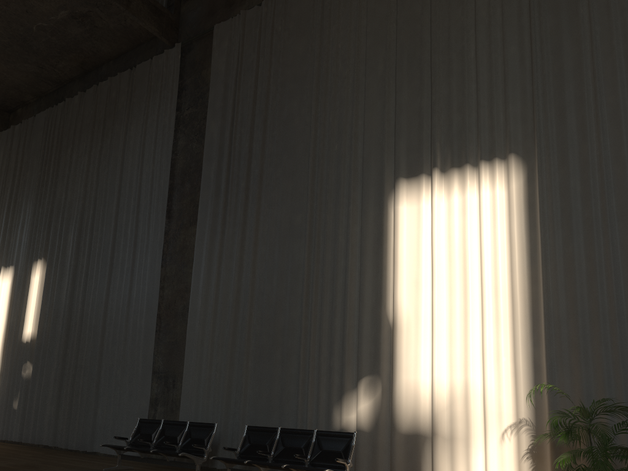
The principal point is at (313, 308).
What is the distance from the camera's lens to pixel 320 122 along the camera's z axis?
29.2ft

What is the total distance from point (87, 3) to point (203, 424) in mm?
9383

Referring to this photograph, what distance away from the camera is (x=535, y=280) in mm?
6574

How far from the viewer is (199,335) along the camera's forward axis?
9594 mm

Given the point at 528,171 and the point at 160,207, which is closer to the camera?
the point at 528,171

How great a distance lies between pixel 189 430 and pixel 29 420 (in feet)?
19.8

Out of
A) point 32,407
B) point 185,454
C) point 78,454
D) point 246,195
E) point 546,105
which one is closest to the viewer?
point 546,105

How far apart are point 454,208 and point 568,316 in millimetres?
2070

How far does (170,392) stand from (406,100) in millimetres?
6504

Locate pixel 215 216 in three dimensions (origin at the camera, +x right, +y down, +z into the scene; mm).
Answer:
(-1829, -1702, 10013)

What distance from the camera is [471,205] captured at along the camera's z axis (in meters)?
7.20

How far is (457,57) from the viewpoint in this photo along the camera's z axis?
7.70 meters

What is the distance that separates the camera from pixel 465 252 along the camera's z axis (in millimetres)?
7094

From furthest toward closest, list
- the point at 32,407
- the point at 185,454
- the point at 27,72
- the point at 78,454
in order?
the point at 27,72 > the point at 32,407 > the point at 78,454 > the point at 185,454

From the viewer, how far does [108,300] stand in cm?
1136

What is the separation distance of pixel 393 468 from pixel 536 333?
2.51 metres

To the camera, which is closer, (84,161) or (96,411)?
(96,411)

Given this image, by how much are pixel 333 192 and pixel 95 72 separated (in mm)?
8784

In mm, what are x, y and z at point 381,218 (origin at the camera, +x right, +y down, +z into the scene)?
(986, -1327, 7915)

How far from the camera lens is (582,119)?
6.57m

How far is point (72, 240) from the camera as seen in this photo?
12.5m

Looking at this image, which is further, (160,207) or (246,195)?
(160,207)

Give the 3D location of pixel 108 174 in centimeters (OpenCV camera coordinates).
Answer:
(-466, -303, 1221)
